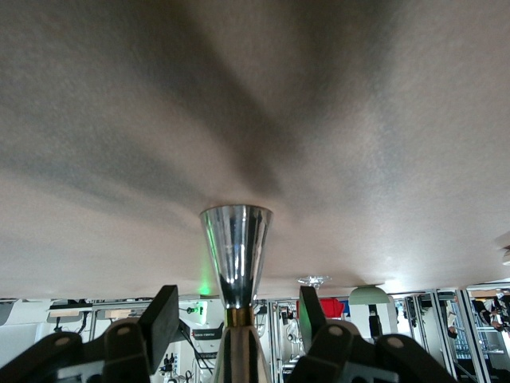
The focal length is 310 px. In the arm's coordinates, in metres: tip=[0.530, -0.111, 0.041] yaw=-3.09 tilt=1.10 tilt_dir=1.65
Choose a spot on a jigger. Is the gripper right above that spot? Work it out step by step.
Jigger: at (234, 227)
Where the gripper would land: (234, 221)
Error right in the image ~ 0.001 m
Error up in the image ~ 0.023 m
Image right, in the arm's axes = (cos(yaw), sin(yaw)) = (cos(-3.09), sin(-3.09)) = (-0.999, -0.052)
Image up, in the arm's axes = (-sin(yaw), cos(yaw)) = (0.052, -0.999)
Move = error right * image right + error up * image up = 0.001 * (-0.999, -0.052) + 0.023 * (0.052, -0.999) = (0.000, -0.023) m
Target = tip + move = (0.530, -0.111) + (0.000, -0.023) = (0.530, -0.134) m
Length of the move = sqrt(0.000**2 + (-0.023)**2) = 0.023 m
Lined up (within 0.02 m)? 0.023 >= 0.02, so no
